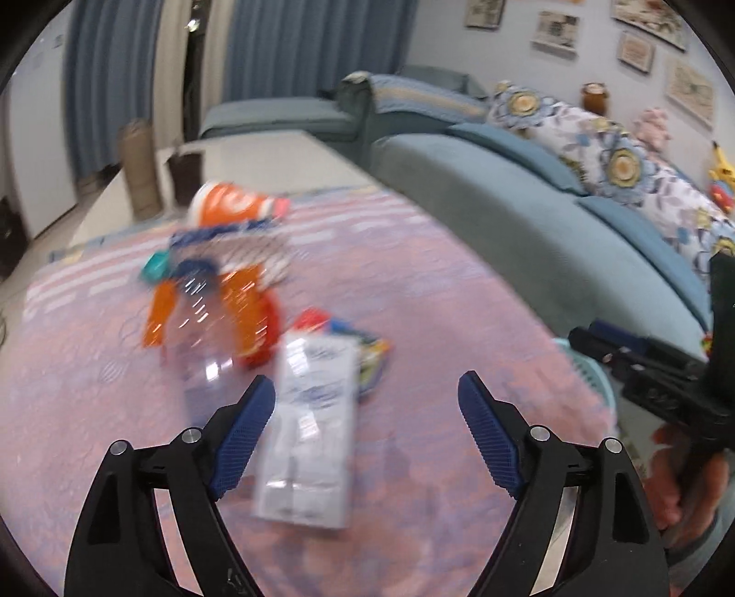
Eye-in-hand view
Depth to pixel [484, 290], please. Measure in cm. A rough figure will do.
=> 36
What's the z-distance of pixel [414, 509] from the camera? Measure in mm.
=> 166
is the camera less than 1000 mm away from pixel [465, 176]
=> yes
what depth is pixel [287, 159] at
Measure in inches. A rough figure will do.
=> 26
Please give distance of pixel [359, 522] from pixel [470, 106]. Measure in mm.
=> 1611
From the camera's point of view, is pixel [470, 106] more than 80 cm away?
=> yes
